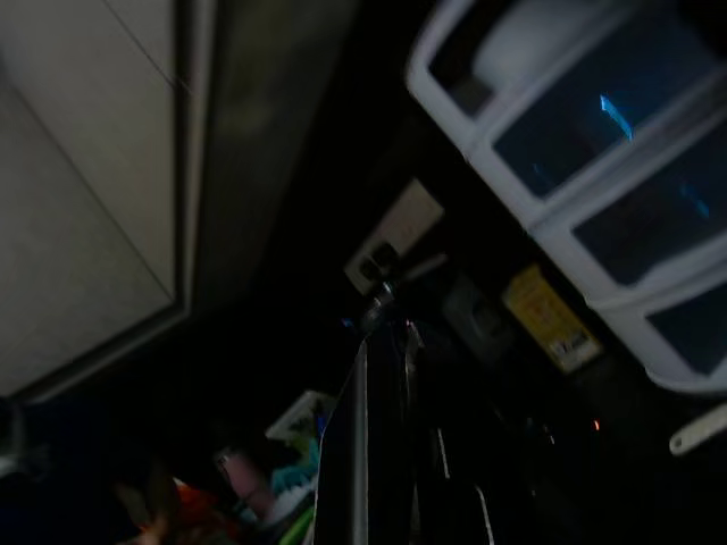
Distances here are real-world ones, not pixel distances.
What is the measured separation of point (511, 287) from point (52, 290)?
861 mm

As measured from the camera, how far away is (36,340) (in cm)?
88.6

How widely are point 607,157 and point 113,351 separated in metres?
0.962

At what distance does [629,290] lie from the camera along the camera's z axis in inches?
13.10

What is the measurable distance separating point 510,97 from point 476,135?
4.1 centimetres

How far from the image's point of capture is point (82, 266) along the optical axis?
35.97 inches

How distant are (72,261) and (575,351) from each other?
0.907m

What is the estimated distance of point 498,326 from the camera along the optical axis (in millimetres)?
584

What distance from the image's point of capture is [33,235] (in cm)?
85.3

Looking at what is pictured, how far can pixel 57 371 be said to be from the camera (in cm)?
91.3

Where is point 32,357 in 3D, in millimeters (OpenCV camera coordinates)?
(-640, 182, 881)

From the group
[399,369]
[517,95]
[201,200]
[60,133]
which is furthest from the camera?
[60,133]

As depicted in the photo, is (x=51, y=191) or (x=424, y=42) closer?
(x=424, y=42)

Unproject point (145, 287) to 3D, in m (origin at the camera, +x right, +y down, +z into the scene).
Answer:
(-0.473, 0.053, 0.994)

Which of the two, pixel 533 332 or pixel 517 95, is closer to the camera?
pixel 517 95

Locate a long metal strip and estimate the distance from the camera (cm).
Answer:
(360, 455), 6.8 cm

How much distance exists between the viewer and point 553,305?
557 millimetres

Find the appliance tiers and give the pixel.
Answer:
[591,147]

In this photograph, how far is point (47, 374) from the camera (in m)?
0.893
